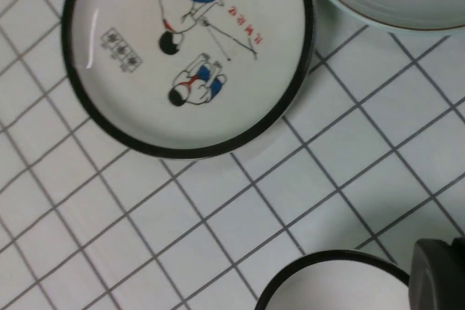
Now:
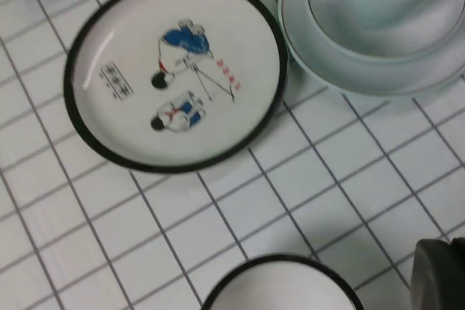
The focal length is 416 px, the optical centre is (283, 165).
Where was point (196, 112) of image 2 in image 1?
[215, 78]
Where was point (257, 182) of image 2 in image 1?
[298, 156]
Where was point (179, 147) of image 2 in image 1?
[205, 124]
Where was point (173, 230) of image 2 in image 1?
[213, 217]
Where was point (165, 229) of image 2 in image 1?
[205, 217]
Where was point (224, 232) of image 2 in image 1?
[268, 216]
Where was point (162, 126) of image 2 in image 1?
[181, 100]
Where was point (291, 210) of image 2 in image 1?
[341, 187]
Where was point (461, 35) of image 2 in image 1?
out of view
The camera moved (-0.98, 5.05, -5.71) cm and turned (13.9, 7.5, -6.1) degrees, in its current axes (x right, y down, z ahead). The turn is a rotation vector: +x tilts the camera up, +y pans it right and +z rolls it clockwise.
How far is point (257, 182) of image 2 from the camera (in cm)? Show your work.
In image 1: (298, 156)
Lens distortion: small
Without the rotation = (298, 156) rotated by (-13.9, -7.5, 6.1) degrees = (238, 257)
Parallax in y = 257 - 182 = 75 px
Pixels from centre = 257 - 165 = 92 px
Depth = (focal length * move down - pixels from centre * move ahead) / parallax = (416 * 5.05 - 92 * (-5.71)) / 75 = (2100.8 - (-525.32)) / 75 = 2626.12 / 75 = 35.0 cm
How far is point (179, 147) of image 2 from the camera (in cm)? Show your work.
In image 1: (205, 124)
Lens distortion: small
Without the rotation = (205, 124) rotated by (-13.9, -7.5, 6.1) degrees = (146, 214)
Parallax in y = 214 - 147 = 67 px
Pixels from centre = 214 - 165 = 49 px
Depth = (focal length * move down - pixels from centre * move ahead) / parallax = (416 * 5.05 - 49 * (-5.71)) / 67 = (2100.8 - (-279.79)) / 67 = 2380.59 / 67 = 35.5 cm
